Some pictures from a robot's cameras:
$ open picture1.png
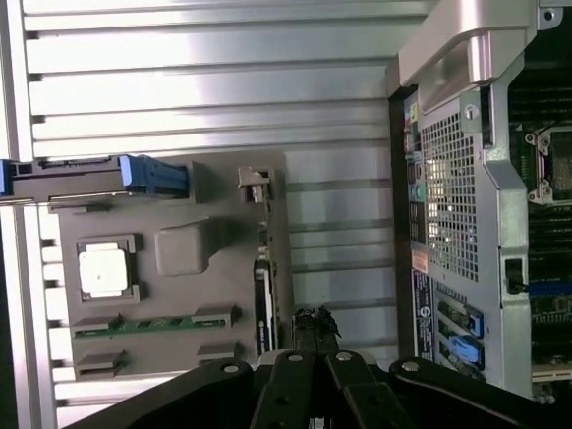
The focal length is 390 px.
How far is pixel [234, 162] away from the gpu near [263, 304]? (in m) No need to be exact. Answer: About 0.14 m apart.
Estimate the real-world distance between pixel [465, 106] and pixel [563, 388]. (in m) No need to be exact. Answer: Approximately 0.32 m.
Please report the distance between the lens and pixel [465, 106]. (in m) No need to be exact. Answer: 0.22 m or so.
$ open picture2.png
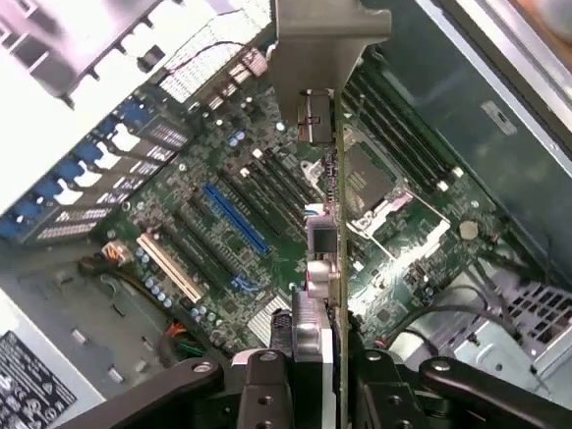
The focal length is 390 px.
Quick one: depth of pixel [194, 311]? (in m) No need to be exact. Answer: I'd say 0.39 m.
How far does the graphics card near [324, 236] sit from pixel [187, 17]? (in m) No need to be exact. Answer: Roughly 0.19 m in a straight line.
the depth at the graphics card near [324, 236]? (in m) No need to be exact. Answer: Estimated at 0.13 m.
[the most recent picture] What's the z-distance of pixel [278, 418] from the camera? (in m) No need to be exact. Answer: The depth is 0.08 m.
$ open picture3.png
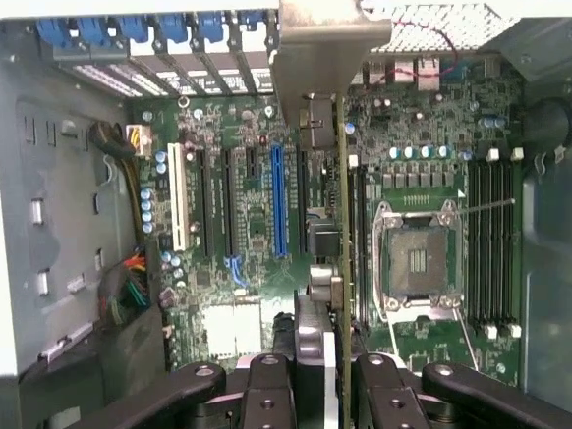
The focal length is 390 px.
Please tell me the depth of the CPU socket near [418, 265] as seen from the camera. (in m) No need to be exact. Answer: About 0.33 m.
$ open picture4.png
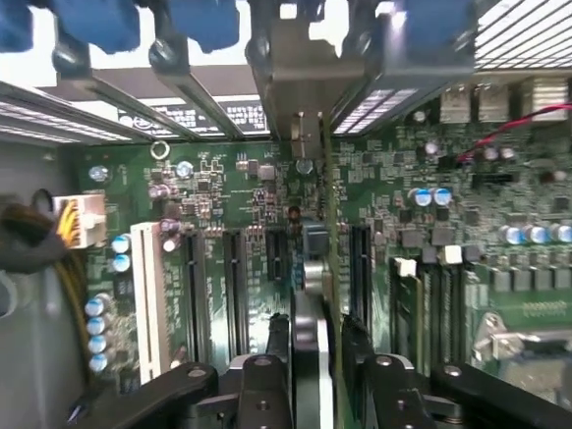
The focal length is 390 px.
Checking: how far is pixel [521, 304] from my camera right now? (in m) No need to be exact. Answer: It's about 0.19 m away.
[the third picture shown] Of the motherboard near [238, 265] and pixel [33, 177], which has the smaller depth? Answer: Pixel [33, 177] is in front.
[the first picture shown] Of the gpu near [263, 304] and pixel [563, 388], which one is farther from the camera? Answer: Pixel [563, 388] is farther.
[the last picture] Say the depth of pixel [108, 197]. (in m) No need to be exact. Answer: It's roughly 0.19 m from the lens.
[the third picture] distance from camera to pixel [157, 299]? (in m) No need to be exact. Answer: About 0.32 m from the camera.
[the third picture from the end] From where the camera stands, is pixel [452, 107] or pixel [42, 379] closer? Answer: Pixel [42, 379] is in front.
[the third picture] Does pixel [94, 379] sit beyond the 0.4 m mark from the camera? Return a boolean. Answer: false
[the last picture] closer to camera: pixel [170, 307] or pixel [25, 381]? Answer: Pixel [25, 381], it seems.
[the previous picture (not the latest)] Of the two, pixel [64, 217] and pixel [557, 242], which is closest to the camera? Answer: It's pixel [64, 217].
